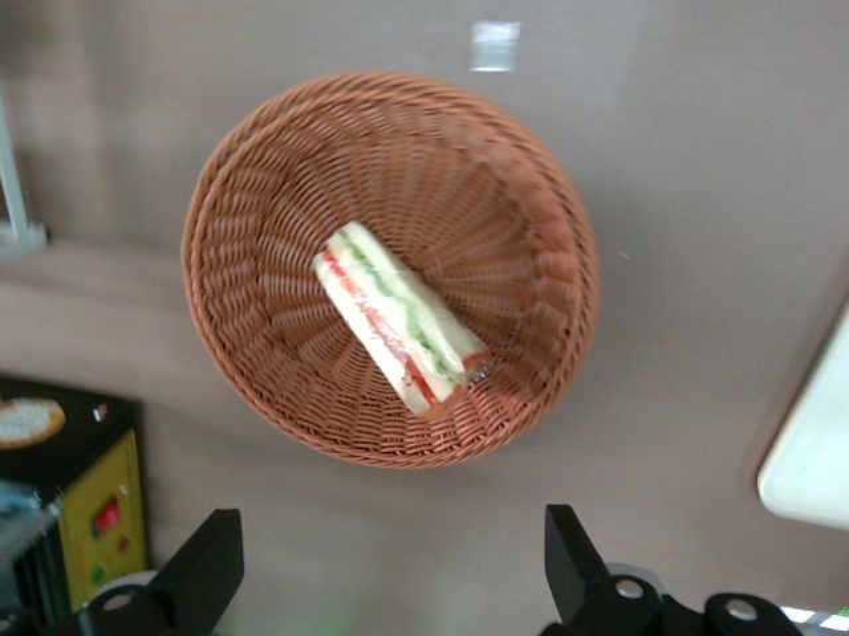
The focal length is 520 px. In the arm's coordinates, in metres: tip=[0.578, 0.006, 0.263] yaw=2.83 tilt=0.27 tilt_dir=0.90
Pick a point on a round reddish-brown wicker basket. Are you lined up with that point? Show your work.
Round reddish-brown wicker basket: at (411, 155)
Going straight down, the gripper lands at: (442, 259)
Error right in the image ≈ -0.022 m
Error up in the image ≈ 0.075 m
Image right, in the arm's axes = (cos(yaw), sin(yaw)) = (cos(2.83), sin(2.83)) = (-0.952, 0.307)
Image up, in the arm's axes = (-sin(yaw), cos(yaw)) = (-0.307, -0.952)
Move = error right · image right + error up · image up = -0.022 · (-0.952, 0.307) + 0.075 · (-0.307, -0.952) = (-0.002, -0.078) m
New position = tip + move = (0.578, 0.006) + (-0.002, -0.078) = (0.576, -0.072) m
Length of the move = √((-0.002)² + (-0.078)²) = 0.078 m
Lined up (within 0.02 m)? 0.078 ≥ 0.02, so no
